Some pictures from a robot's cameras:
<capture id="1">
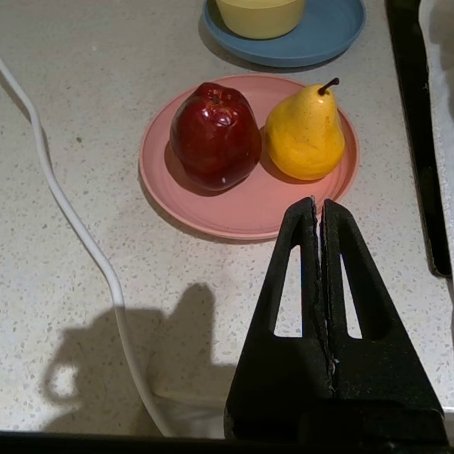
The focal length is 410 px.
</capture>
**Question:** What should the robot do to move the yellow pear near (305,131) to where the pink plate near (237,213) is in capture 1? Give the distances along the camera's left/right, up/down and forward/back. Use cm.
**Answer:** Left 5.7 centimetres, down 6.5 centimetres, forward 2.7 centimetres.

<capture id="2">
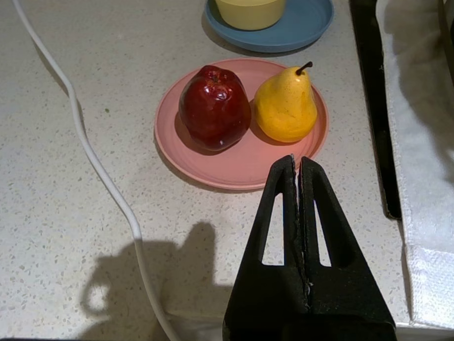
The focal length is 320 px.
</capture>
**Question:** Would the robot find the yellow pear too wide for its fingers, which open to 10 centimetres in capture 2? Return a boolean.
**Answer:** False

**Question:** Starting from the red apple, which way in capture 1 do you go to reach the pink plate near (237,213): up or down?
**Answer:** Down.

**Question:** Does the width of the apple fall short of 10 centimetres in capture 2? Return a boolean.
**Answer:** True

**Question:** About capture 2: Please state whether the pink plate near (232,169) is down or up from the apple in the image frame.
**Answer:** Down.

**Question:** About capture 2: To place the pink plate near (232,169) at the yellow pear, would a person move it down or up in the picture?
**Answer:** Up.

